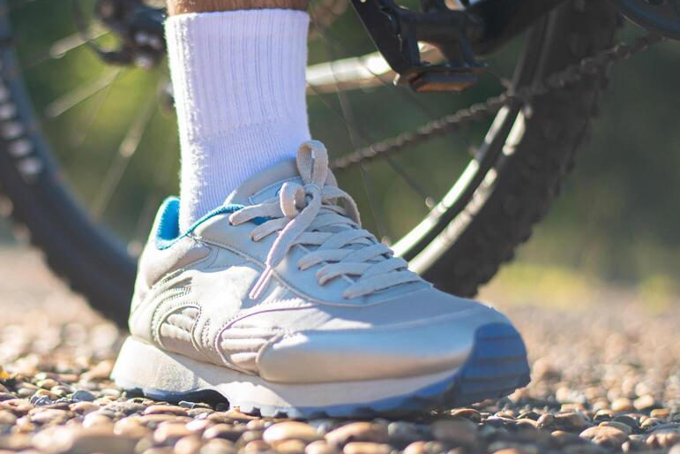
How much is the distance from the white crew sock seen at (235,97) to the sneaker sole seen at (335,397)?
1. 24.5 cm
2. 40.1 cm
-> 1
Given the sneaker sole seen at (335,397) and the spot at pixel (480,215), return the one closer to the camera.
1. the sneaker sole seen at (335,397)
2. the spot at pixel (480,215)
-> 1
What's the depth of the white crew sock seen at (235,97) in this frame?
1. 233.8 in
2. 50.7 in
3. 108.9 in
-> 2
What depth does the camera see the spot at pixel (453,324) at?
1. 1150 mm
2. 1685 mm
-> 1
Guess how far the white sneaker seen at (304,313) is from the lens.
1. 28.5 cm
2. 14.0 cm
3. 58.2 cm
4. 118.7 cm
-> 4
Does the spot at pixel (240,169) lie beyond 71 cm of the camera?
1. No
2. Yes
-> 2
